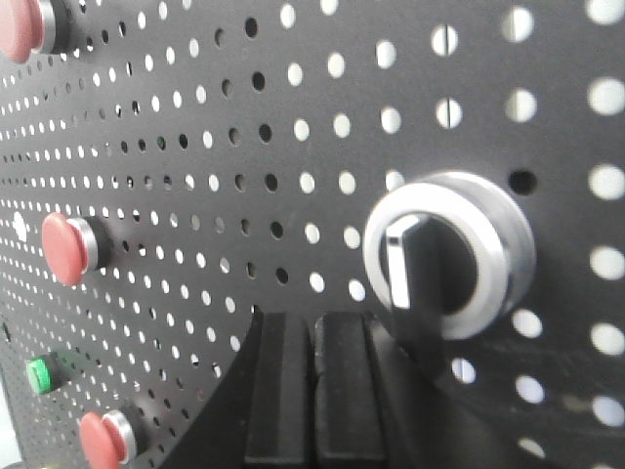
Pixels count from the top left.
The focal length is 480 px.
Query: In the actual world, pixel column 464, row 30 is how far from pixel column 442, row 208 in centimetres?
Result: 4.3 cm
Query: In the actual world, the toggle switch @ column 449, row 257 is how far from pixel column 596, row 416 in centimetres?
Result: 5.1 cm
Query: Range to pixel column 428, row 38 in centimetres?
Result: 12.3 cm
